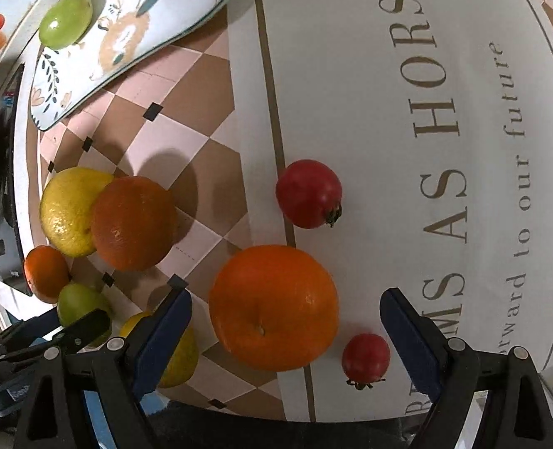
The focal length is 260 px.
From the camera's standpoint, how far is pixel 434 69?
0.103 m

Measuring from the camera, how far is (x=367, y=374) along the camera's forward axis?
117 millimetres

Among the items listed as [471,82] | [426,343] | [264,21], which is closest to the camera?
[426,343]

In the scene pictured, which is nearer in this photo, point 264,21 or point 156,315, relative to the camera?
point 156,315

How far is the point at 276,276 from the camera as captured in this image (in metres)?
0.104

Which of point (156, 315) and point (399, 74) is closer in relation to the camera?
point (156, 315)

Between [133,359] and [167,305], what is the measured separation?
0.103ft

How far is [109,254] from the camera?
0.114 meters

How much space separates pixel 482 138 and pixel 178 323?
180mm

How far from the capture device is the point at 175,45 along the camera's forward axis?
136 mm

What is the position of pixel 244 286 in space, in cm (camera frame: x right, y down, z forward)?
(-1.4, 2.6, 10.5)

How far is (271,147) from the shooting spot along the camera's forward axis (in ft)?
0.439

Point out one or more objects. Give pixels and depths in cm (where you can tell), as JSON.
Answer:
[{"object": "large orange", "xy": [272, 305], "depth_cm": 10.0}, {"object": "larger red fruit", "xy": [308, 192], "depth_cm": 11.0}, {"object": "patterned plate", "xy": [121, 40], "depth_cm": 13.8}, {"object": "green fruit", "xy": [66, 21]}, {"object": "small red fruit", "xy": [364, 358], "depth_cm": 12.0}]

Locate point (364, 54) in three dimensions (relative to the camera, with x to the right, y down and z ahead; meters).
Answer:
(0.047, -0.093, 0.112)

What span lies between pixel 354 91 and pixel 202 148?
0.092 meters

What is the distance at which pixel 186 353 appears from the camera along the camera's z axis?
0.468 feet

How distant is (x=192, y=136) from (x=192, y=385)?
20.2 centimetres

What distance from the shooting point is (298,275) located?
0.343ft
